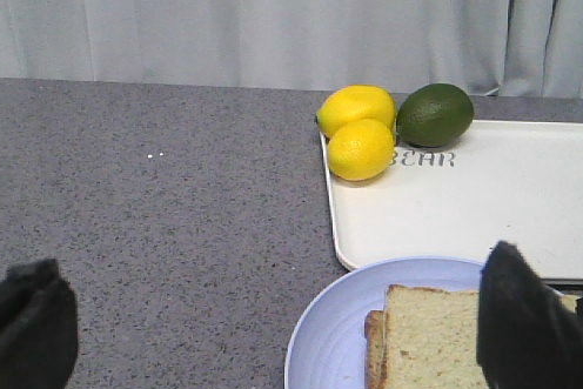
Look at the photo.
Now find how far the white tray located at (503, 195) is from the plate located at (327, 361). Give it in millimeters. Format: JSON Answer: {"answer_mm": 284}
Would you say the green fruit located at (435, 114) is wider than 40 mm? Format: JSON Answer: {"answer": true}
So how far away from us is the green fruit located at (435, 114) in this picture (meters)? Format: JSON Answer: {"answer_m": 0.595}
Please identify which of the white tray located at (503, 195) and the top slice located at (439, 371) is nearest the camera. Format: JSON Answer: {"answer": "top slice"}
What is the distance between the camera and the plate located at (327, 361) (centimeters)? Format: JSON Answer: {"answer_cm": 37.6}
